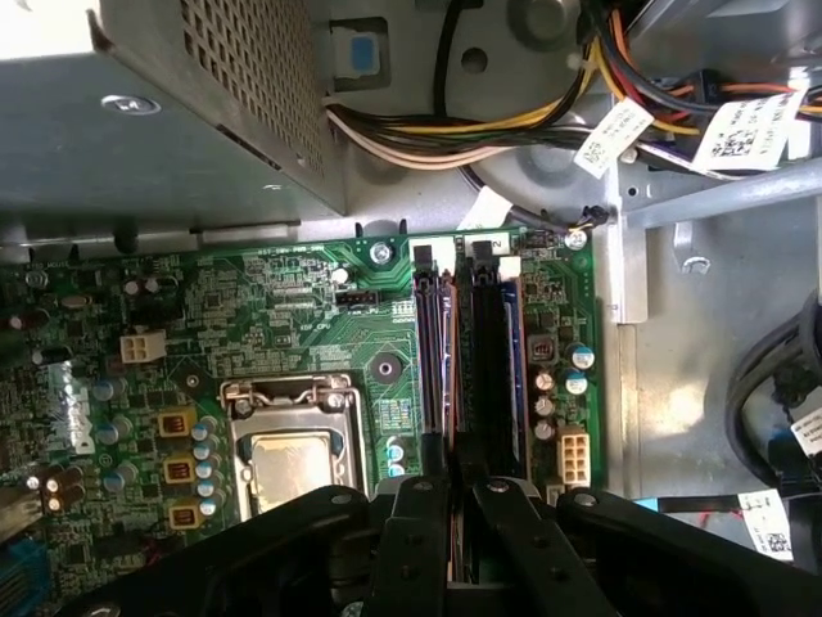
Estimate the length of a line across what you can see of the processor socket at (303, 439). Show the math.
Physical size ≈ 4.9 cm
Opposite edges: (234, 450), (361, 430)
Size in pixels = √((361 − 234)² + (450 − 430)²) = 129 px
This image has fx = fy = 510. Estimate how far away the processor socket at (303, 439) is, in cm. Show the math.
Distance = focal length × physical size / size in pixels = 510 × 4.9 / 129 = 19.4 cm
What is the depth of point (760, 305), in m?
0.204
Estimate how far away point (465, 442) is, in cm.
15.2
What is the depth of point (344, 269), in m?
0.185
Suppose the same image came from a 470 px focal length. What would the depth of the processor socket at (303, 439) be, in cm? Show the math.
Distance = focal length × physical size / size in pixels = 470 × 4.9 / 129 = 17.9 cm
